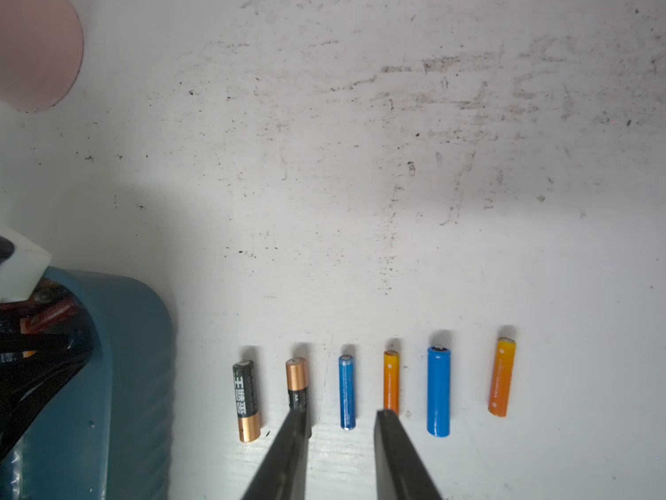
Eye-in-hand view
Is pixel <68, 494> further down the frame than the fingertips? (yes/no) yes
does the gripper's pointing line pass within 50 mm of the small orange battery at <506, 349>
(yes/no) no
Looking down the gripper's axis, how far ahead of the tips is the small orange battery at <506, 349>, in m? 0.077 m
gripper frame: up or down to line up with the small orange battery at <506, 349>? down
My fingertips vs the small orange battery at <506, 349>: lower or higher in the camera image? lower
